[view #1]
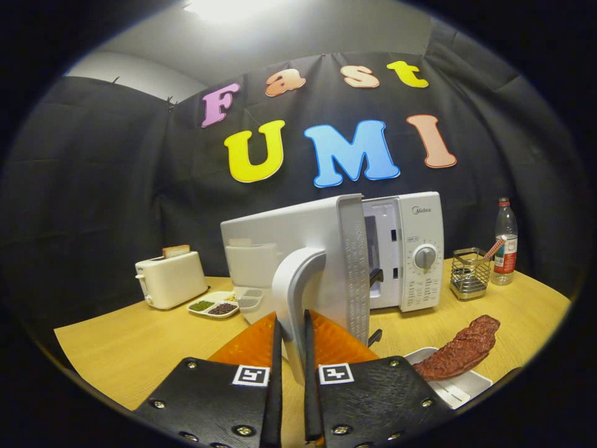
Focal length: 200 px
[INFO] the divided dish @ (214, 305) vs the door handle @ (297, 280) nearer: The door handle.
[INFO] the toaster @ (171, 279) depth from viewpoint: 473 millimeters.
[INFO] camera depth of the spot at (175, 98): 979 millimeters.
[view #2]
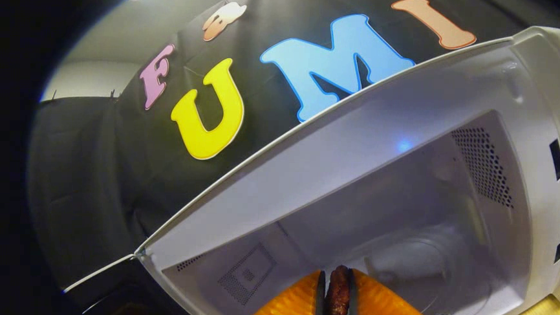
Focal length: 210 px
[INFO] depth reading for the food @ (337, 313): 81 millimeters.
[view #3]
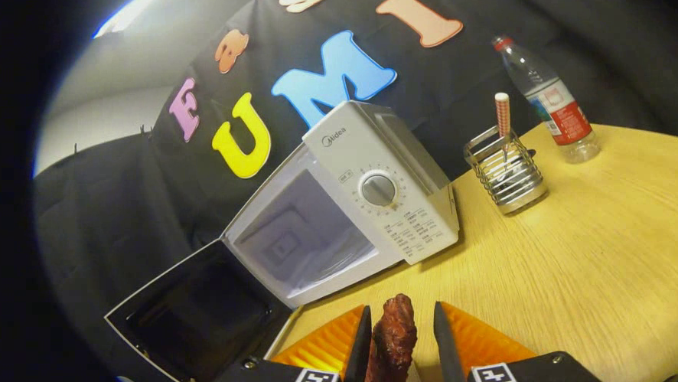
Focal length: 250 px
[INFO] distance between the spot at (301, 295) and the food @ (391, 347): 364 millimeters.
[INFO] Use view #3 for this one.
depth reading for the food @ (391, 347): 107 millimeters.
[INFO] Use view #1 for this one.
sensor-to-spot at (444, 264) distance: 512 millimeters.
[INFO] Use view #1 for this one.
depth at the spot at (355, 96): 729 millimeters.
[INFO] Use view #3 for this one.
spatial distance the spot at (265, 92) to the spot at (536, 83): 845 millimeters.
